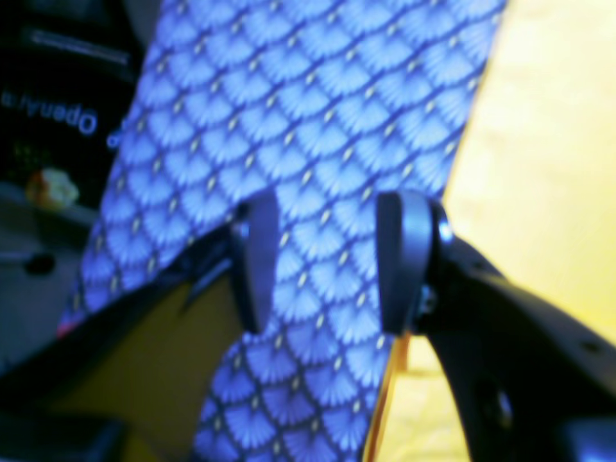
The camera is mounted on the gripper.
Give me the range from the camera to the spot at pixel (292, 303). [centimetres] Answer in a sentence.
The camera is separated from the spot at pixel (292, 303) by 21.5 cm.
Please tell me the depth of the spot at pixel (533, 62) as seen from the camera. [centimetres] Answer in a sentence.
Seen from the camera, the spot at pixel (533, 62) lies at a depth of 19.3 cm.
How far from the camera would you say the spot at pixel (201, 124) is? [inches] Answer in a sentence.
The spot at pixel (201, 124) has a depth from the camera of 9.1 in.
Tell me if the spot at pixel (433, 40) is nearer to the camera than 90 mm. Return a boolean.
false
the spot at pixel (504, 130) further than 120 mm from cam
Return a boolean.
true
